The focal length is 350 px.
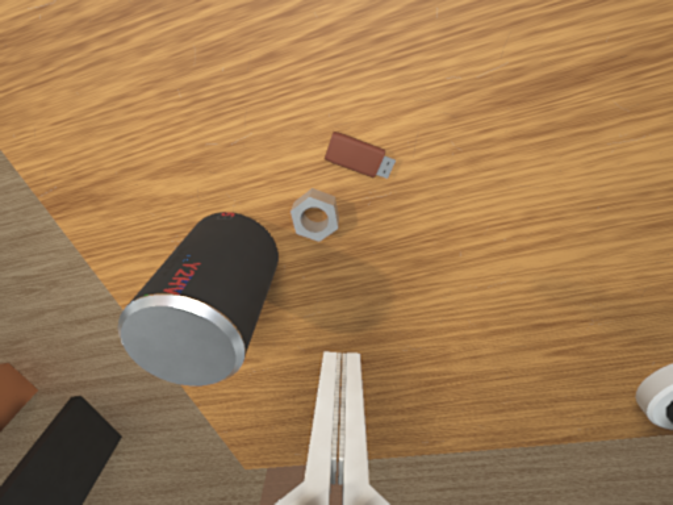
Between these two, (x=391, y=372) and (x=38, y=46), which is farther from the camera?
(x=391, y=372)

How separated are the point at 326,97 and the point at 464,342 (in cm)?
25.3

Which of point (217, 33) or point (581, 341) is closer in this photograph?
point (217, 33)

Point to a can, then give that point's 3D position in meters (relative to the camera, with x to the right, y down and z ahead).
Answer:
(203, 301), at (-0.072, 0.027, 0.188)

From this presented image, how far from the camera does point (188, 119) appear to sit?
24.0 cm

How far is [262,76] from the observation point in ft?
0.73

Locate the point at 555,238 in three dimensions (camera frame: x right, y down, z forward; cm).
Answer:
(17.1, -1.1, 27.2)

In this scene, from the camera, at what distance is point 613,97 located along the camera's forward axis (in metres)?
0.22

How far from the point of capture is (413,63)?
0.703ft

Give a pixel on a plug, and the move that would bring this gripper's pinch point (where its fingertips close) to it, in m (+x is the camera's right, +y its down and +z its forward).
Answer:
(358, 155), offset (0.013, -0.113, 0.092)

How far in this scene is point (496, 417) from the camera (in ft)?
1.30

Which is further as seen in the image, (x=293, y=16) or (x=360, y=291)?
(x=360, y=291)

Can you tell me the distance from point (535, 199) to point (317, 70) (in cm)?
17.9

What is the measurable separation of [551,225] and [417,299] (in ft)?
0.39

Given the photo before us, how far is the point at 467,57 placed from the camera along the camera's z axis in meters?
0.21

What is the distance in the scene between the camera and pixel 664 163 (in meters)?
0.24

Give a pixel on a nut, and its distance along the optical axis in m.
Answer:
[313, 226], 0.269 m

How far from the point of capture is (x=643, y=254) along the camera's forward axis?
0.28 metres

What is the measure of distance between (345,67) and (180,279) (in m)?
0.16

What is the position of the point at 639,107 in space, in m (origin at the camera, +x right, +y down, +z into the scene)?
(0.191, -0.091, 0.220)
